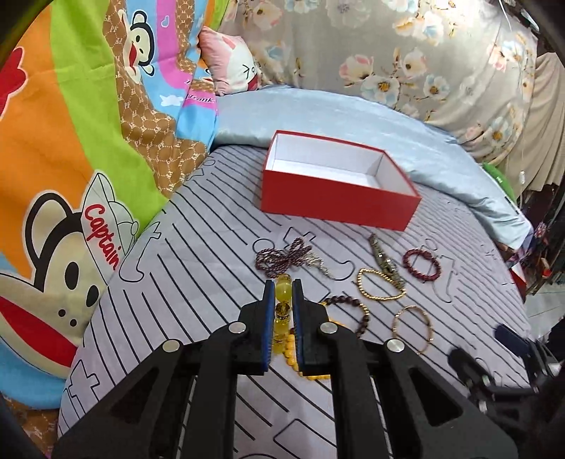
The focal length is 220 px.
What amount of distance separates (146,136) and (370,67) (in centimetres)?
112.1

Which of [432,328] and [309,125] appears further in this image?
[309,125]

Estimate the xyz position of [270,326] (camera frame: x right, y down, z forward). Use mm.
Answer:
(-5, 38, 79)

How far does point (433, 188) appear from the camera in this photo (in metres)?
0.450

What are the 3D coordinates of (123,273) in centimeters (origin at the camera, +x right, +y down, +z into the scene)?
(-18.2, 5.0, 19.6)

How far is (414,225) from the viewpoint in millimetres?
324

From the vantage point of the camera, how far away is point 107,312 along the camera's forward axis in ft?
0.517

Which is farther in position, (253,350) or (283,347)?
(283,347)

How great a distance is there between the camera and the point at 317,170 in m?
0.415

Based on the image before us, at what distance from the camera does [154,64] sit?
34.3cm

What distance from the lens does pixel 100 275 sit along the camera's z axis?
0.177 m

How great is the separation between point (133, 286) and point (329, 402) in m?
0.222

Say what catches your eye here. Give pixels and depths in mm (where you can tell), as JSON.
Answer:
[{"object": "open red box", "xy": [335, 182], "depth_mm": 260}, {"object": "cartoon monkey blanket", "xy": [71, 176]}, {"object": "yellow bead bracelet", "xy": [282, 311]}]

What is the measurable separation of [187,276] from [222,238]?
0.217 feet

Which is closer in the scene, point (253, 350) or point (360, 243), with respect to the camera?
point (253, 350)

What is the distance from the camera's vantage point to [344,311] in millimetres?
205

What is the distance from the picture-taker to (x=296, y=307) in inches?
3.66

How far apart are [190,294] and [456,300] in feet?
1.091
